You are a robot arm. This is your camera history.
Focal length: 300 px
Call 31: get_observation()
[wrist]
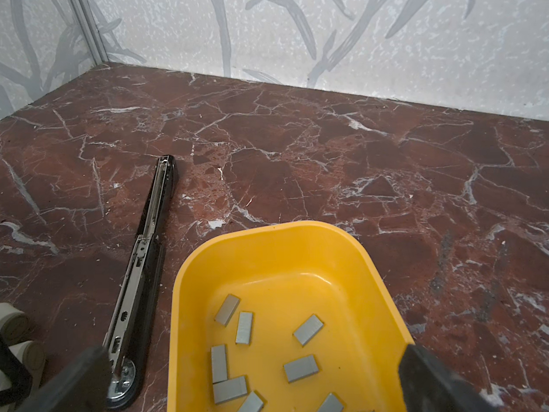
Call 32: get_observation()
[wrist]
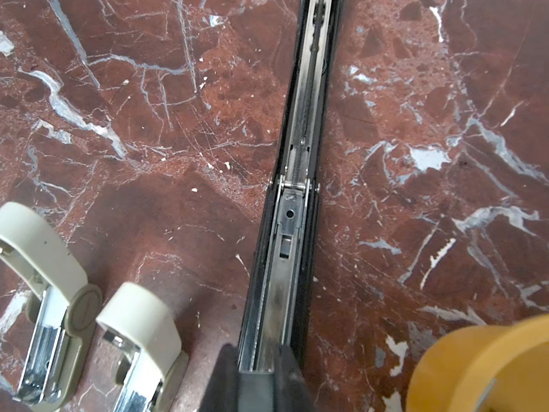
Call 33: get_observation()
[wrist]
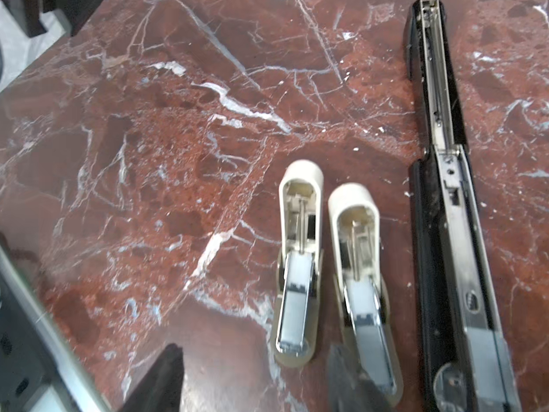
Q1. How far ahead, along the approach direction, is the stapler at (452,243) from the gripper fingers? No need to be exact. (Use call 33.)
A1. Around 66 mm.

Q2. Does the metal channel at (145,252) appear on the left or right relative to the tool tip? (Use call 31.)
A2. Left.

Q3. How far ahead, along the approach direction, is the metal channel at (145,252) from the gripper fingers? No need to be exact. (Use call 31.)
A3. Around 194 mm.

